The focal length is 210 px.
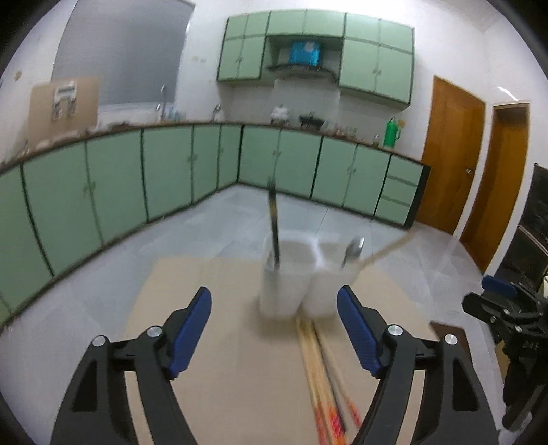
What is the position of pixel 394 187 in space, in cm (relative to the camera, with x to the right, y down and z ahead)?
(123.0, -46.9, 187.5)

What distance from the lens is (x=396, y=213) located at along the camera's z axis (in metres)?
1.980

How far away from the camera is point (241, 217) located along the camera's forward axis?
1.772m

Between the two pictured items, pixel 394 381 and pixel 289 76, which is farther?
pixel 289 76

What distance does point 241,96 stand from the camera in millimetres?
2521

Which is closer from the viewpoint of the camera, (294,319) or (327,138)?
(294,319)

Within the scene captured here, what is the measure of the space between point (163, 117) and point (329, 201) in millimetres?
1943

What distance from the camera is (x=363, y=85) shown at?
161.4 cm

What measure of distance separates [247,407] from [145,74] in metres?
2.303

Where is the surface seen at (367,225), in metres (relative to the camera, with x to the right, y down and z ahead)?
(0.938, -0.074, 1.977)

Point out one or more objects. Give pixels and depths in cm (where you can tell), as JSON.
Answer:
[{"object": "chopstick", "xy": [387, 250]}, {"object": "metal spoon", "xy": [353, 252], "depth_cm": 31.7}, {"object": "white two-compartment holder", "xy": [301, 277], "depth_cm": 26.5}, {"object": "tan table", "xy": [219, 377], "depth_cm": 22.2}, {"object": "dark-handled utensil", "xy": [273, 226]}]

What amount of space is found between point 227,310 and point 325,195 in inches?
81.39

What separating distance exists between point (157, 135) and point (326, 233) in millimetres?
1531

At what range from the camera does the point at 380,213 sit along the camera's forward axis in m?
2.059

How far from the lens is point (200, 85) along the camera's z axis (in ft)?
6.366

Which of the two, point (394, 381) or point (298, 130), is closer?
point (394, 381)

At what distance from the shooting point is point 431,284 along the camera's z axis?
4.055 ft

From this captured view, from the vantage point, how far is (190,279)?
0.373m
